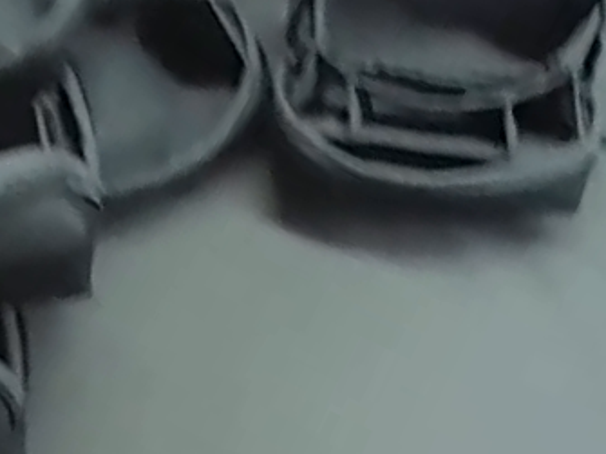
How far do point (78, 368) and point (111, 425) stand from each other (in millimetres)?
35

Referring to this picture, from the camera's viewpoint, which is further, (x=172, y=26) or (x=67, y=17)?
(x=172, y=26)

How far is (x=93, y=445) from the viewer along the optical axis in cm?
52.4

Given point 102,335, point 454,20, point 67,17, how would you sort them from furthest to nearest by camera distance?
1. point 454,20
2. point 102,335
3. point 67,17

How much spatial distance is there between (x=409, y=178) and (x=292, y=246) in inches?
3.44

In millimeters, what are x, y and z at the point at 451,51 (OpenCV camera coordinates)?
(82, -97, 555)

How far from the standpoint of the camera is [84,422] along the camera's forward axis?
0.522m

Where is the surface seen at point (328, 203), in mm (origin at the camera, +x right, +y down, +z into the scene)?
(14, -13, 554)

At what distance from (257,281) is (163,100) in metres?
0.115

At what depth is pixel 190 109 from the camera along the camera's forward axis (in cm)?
57.4

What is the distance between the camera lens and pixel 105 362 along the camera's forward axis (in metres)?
0.527

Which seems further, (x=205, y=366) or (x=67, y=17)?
(x=205, y=366)

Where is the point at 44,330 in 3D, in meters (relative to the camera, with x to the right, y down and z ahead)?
(-0.130, 0.052, 0.512)

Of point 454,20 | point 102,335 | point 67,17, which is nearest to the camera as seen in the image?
point 67,17

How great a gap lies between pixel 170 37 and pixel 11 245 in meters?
0.231

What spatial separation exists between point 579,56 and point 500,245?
0.366ft

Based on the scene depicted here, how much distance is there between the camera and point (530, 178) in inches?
19.26

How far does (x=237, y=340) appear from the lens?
55.2cm

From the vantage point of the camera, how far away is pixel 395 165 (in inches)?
19.85

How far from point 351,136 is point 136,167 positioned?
0.360ft

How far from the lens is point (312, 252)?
0.556 m

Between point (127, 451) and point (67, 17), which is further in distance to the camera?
point (127, 451)

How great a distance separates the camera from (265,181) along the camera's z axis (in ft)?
1.800
